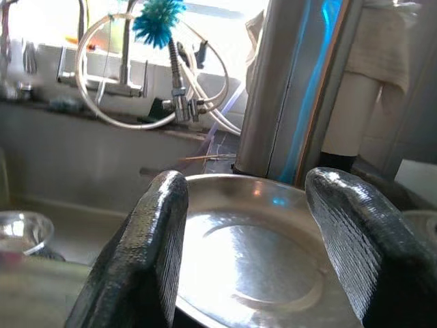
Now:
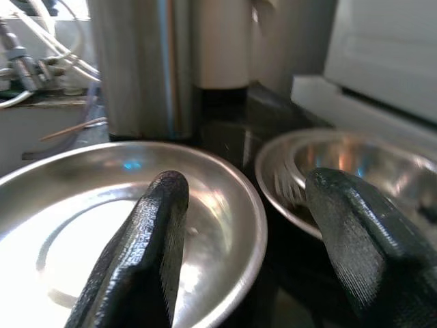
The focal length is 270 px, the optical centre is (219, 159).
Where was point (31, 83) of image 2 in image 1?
[181, 114]
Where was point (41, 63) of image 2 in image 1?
[193, 102]
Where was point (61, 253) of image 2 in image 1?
[208, 256]
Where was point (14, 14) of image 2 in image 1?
[180, 64]
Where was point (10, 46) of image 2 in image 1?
[178, 86]
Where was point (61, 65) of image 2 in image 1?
[205, 106]
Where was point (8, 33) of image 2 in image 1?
[180, 77]
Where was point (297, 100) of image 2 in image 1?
[401, 181]
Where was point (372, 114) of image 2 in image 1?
out of view
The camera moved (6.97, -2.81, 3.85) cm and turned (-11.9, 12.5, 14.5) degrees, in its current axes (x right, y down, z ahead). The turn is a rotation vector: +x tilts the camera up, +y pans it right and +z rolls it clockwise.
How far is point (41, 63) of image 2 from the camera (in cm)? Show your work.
Match in image 1: (193, 102)
Lens distortion: small
Without the rotation = (193, 102) rotated by (11.9, -12.5, -14.5) degrees = (105, 53)
Shift in x = 105 - 41 = 64 px
Pixels from centre = 105 - 219 = -114 px
Depth = (focal length * move right - pixels from centre * move ahead) / shift = (270 * 6.97 - (-114) * 3.85) / 64 = (1881.9 - (-438.9)) / 64 = 2320.8 / 64 = 36.3 cm
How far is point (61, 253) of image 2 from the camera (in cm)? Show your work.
Match in image 1: (208, 256)
Lens distortion: small
Without the rotation = (208, 256) rotated by (11.9, -12.5, -14.5) degrees = (168, 205)
Shift in x = 168 - 61 = 107 px
Pixels from centre = 168 - 219 = -51 px
Depth = (focal length * move right - pixels from centre * move ahead) / shift = (270 * 6.97 - (-51) * 3.85) / 107 = (1881.9 - (-196.35)) / 107 = 2078.25 / 107 = 19.4 cm
